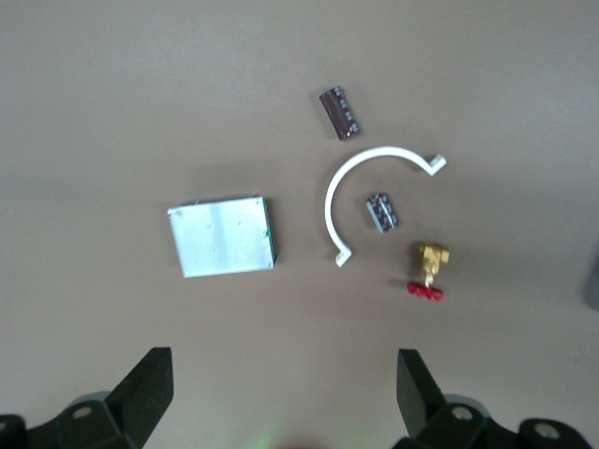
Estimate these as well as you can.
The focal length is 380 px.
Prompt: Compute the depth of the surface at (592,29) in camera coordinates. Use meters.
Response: Looks like 0.444m.

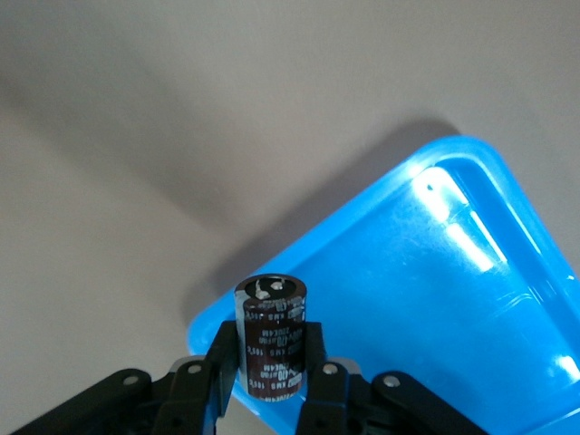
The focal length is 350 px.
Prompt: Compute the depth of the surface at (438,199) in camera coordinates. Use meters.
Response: Looks like 0.250m.

